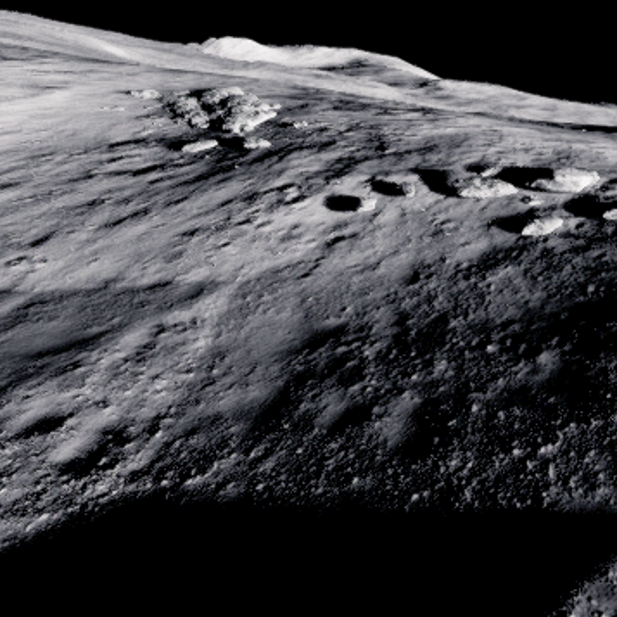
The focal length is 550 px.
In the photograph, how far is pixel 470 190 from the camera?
1294cm

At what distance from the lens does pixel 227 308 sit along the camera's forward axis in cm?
1071

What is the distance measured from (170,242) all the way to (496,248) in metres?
7.28

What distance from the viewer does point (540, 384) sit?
7.59 meters

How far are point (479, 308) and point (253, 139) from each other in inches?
405

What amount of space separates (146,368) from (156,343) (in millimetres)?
668

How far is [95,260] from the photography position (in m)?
12.8

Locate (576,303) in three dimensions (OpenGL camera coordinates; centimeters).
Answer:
(455, 9, -901)

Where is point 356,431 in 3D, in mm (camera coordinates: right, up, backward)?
(672, -1561, -7539)

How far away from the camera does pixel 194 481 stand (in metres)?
7.37

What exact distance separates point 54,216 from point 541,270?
11.8 m

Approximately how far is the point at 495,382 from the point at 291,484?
3090mm

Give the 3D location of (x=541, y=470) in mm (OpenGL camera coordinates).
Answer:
(2700, -1835, -6436)

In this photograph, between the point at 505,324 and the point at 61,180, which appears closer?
the point at 505,324

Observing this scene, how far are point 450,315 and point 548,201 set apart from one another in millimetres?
5331

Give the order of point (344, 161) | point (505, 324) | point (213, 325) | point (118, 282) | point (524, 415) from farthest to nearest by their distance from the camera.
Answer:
point (344, 161) → point (118, 282) → point (213, 325) → point (505, 324) → point (524, 415)

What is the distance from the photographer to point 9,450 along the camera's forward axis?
26.2 feet

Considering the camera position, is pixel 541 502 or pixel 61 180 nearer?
pixel 541 502

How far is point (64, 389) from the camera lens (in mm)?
8935

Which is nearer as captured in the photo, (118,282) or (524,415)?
(524,415)

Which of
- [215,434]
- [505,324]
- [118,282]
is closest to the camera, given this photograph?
[215,434]

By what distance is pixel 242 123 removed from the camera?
737 inches

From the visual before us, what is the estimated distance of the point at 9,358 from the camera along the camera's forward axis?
9832mm
